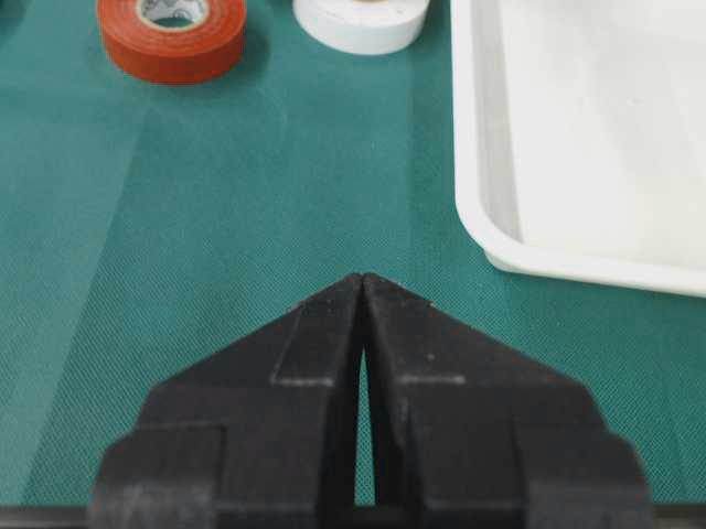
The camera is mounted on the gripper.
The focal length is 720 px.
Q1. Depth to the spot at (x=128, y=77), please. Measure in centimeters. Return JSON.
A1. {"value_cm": 33.9}

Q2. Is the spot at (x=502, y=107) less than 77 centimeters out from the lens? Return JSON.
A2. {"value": true}

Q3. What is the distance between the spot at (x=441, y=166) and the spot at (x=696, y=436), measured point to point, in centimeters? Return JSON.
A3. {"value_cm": 15.5}

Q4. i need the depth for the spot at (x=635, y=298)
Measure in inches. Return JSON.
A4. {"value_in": 11.9}

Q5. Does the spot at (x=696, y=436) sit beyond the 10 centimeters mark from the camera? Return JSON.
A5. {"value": true}

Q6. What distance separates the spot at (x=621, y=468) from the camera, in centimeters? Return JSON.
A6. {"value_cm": 7.7}

